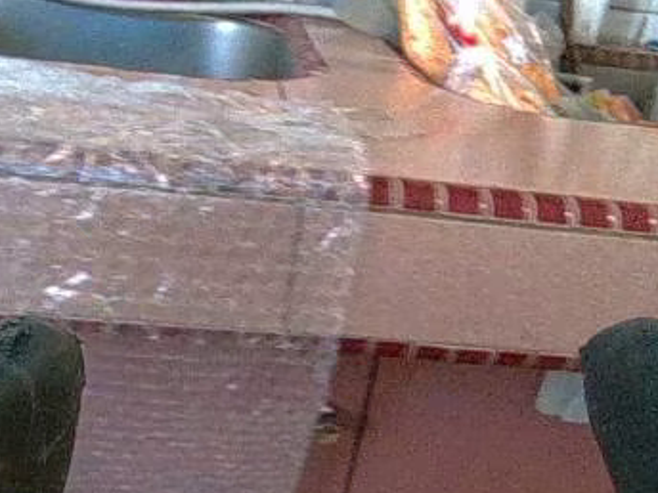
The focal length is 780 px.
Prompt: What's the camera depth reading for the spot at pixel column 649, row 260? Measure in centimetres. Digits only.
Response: 33.7

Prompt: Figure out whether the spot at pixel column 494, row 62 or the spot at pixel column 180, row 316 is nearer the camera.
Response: spot at pixel column 180, row 316

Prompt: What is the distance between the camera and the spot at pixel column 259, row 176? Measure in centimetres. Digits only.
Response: 30.4

